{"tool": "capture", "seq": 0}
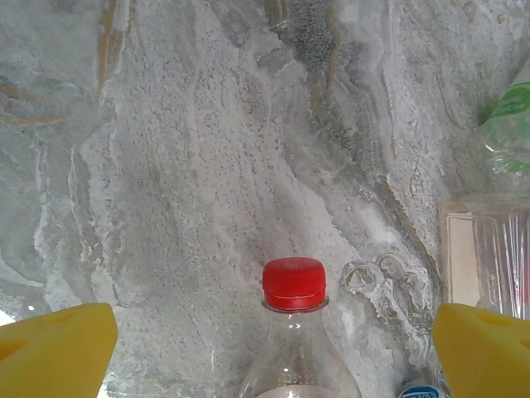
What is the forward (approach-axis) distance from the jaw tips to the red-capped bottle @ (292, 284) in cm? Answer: about 4.6 cm
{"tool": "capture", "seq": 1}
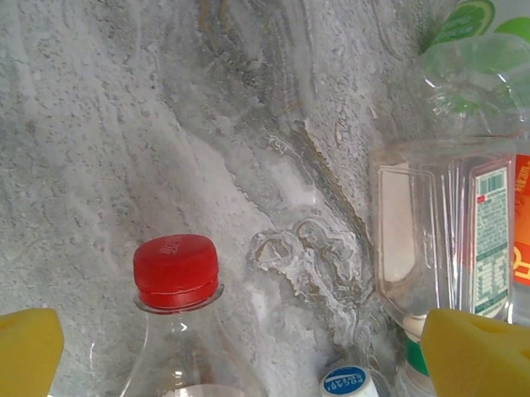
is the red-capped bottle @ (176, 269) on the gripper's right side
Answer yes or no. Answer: no
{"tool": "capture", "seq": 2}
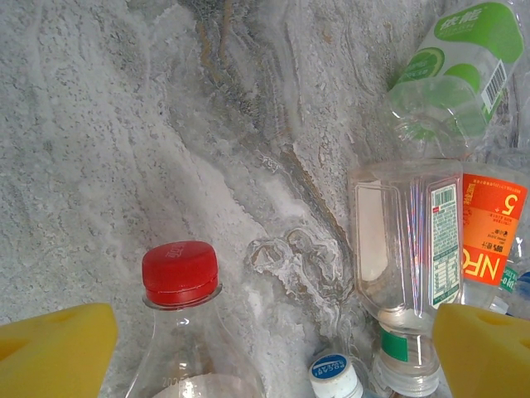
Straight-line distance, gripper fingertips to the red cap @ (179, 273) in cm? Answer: about 4.7 cm
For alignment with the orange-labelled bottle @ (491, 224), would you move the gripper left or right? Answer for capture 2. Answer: right
